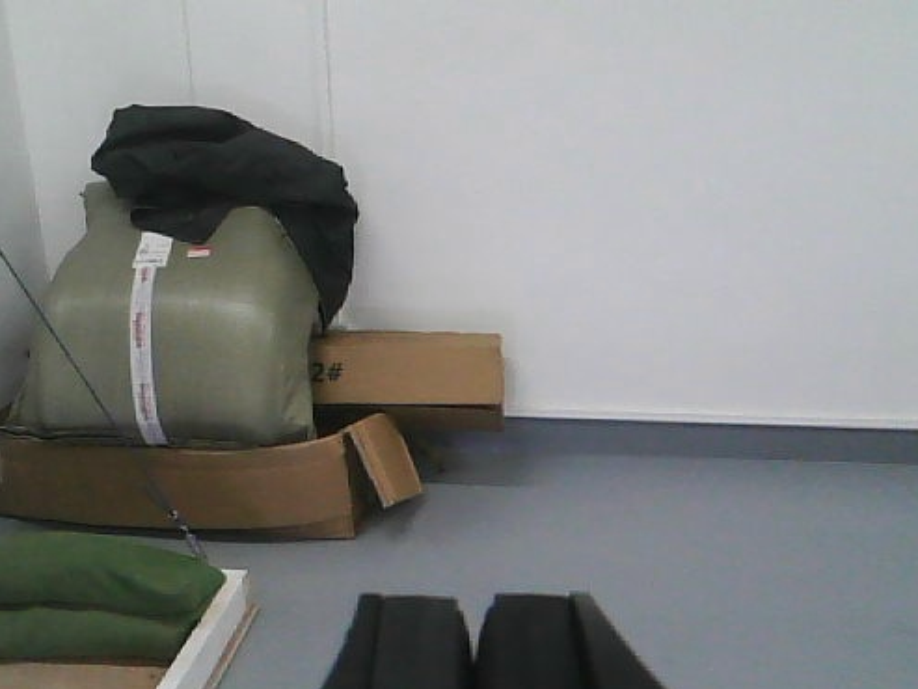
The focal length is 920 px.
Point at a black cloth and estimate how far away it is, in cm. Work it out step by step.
Pixel: (187, 162)
Opposite edges: (108, 128), (353, 254)
Size in the image = √((353 − 108)² + (254 − 128)²) = 276 px
True size ≈ 59.6 cm
Depth = focal length × true size / size in the image = 920 × 59.6 / 276 = 198.7 cm
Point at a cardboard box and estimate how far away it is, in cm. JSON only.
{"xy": [311, 488], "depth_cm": 196.0}
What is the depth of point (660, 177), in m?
2.234
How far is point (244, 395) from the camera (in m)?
1.889
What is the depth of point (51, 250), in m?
2.420
